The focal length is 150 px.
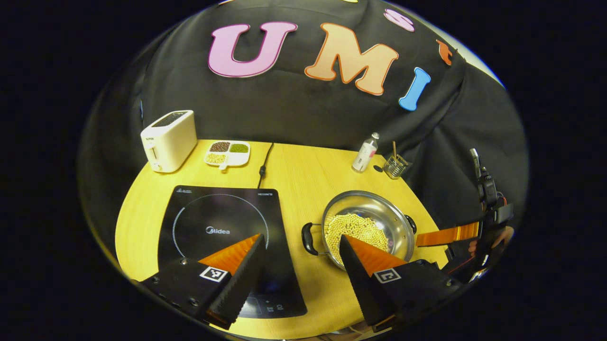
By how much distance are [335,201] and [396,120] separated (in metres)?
0.596

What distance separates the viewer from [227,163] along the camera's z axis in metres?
0.459

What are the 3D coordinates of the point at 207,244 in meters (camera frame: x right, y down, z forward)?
(-0.179, 0.150, 0.210)

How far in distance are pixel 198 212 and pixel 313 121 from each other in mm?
532

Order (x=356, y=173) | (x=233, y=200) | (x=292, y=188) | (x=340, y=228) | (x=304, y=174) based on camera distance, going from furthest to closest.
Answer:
(x=356, y=173) → (x=304, y=174) → (x=292, y=188) → (x=340, y=228) → (x=233, y=200)

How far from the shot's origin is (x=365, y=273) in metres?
0.076

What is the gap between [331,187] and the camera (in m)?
0.504

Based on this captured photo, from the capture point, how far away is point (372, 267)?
8.0cm

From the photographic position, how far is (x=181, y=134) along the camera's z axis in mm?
356

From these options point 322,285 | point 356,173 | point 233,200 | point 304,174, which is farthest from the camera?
point 356,173

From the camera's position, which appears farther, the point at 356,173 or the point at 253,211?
the point at 356,173

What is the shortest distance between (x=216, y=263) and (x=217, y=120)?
0.595 m

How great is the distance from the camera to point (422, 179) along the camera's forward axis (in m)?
0.752

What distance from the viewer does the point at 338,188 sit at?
51.0 centimetres

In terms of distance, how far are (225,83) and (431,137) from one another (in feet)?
3.607

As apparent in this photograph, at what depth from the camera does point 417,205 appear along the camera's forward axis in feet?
1.700

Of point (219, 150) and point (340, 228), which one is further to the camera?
point (219, 150)

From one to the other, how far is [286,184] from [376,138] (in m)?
0.377

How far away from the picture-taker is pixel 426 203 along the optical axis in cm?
71.2

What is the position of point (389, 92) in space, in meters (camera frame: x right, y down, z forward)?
(0.370, -0.397, 0.490)

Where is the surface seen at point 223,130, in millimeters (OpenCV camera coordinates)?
(-329, -202, 536)

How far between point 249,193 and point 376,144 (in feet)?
1.577

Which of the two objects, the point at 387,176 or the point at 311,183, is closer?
the point at 311,183
